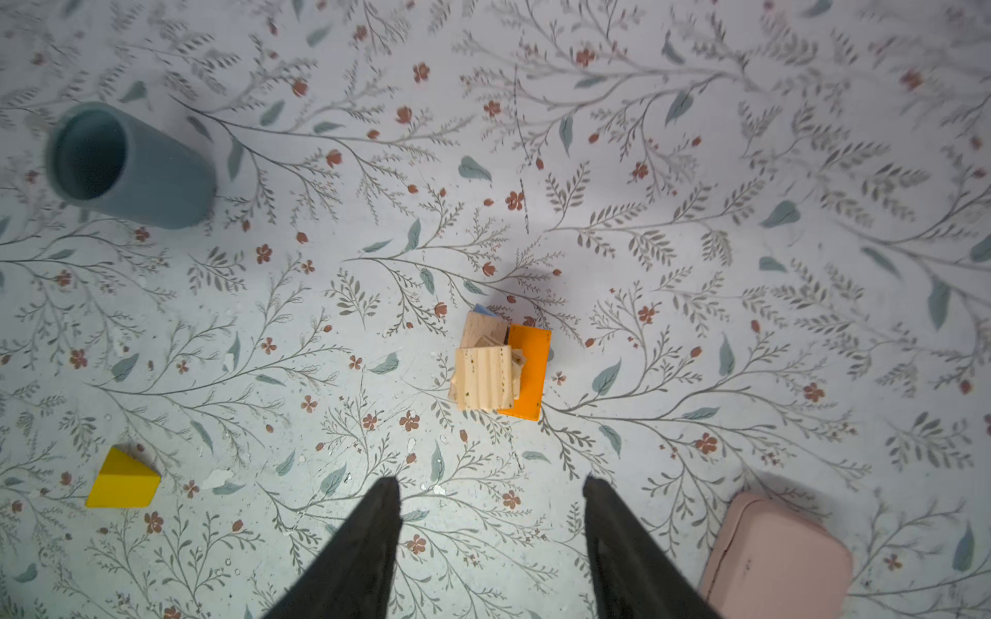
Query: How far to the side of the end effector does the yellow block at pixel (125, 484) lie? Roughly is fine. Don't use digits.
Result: Left thirty-two centimetres.
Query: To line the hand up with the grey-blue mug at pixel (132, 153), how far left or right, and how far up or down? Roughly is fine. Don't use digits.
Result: Left twenty-six centimetres, then up six centimetres.
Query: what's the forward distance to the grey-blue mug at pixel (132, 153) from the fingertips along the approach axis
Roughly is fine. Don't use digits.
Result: Twenty-one centimetres.
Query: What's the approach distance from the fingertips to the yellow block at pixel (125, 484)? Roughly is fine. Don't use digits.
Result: Fourteen centimetres.
